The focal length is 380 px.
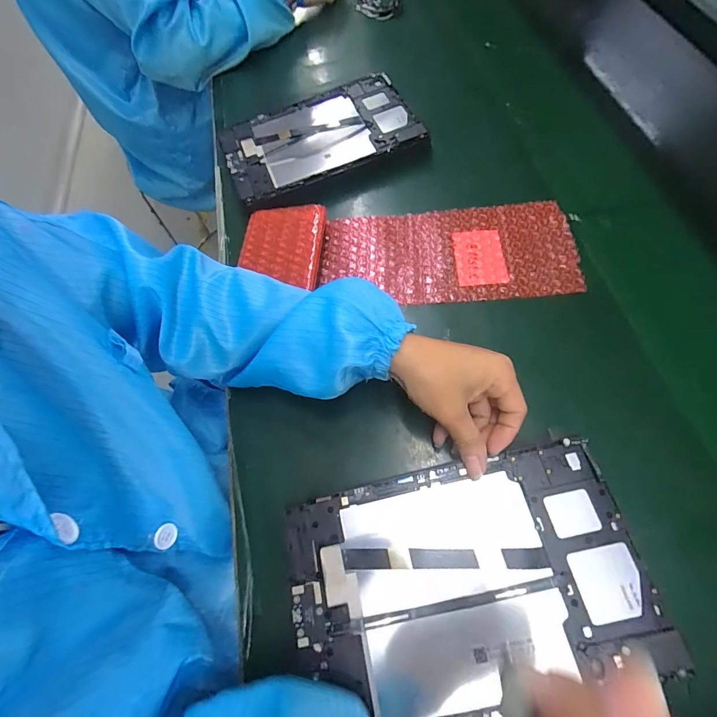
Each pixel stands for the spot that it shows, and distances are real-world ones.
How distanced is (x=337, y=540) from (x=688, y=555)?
256 millimetres

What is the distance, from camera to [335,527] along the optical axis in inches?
11.45

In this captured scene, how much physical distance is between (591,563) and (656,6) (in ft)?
2.87

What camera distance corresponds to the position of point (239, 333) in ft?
1.04

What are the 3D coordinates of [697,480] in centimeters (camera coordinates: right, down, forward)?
(26.2, 9.4, 29.6)

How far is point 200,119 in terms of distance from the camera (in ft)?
2.44

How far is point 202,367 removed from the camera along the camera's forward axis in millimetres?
329

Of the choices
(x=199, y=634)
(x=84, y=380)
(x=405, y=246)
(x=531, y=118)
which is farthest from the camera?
(x=531, y=118)

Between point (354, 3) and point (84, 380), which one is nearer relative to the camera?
point (84, 380)

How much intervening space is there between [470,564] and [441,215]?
0.34m

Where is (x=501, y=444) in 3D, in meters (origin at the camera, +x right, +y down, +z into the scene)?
(0.109, 0.066, 0.292)

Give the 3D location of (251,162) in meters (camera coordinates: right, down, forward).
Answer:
(-0.131, -0.242, 0.472)

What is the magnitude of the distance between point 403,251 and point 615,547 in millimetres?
316

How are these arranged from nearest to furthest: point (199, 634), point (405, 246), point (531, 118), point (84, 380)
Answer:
point (84, 380) → point (199, 634) → point (405, 246) → point (531, 118)

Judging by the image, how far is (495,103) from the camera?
21.20 inches

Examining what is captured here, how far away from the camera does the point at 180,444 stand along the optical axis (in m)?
0.28

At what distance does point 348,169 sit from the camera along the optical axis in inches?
17.90

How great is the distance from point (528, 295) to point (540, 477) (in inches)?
7.09

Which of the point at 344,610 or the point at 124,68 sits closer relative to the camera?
the point at 344,610

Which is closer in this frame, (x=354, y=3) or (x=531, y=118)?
(x=531, y=118)

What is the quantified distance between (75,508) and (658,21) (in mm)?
955

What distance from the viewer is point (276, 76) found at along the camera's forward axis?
1.917 ft

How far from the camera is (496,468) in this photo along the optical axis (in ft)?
0.96
